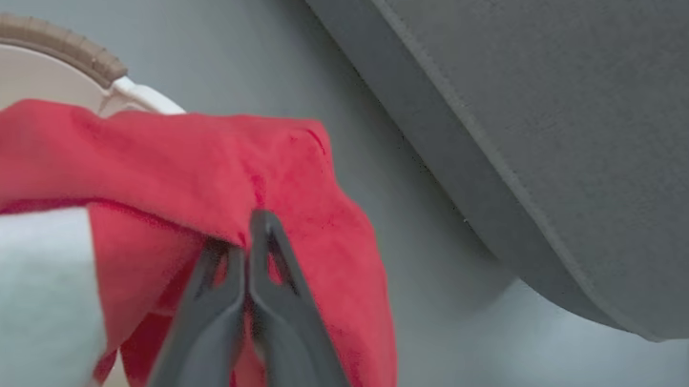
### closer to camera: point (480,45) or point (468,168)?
Going with point (480,45).

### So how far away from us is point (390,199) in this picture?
The depth is 45.8 cm.

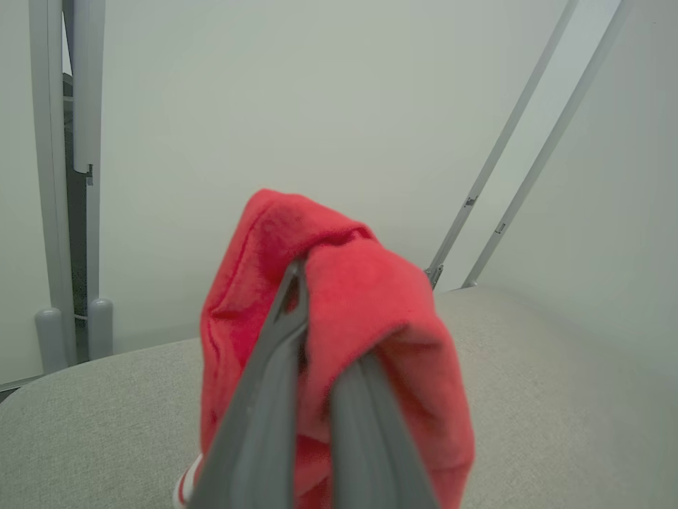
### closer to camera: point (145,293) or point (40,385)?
Going with point (40,385).

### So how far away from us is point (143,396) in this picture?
The depth is 36.2 cm.

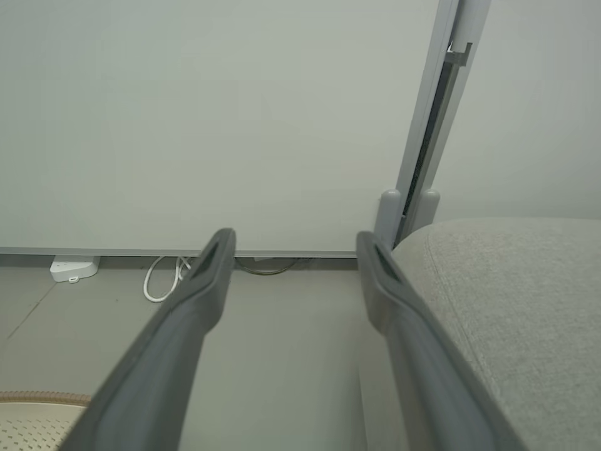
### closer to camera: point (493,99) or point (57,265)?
Going with point (493,99).

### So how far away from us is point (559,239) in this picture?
The depth is 30.0 cm.

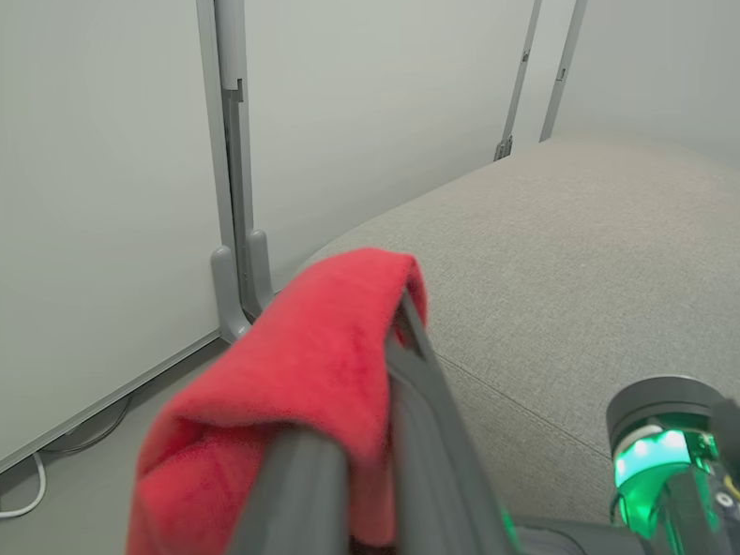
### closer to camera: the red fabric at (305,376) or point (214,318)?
Going with the red fabric at (305,376).

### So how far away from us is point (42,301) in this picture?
The depth is 56.9 cm.

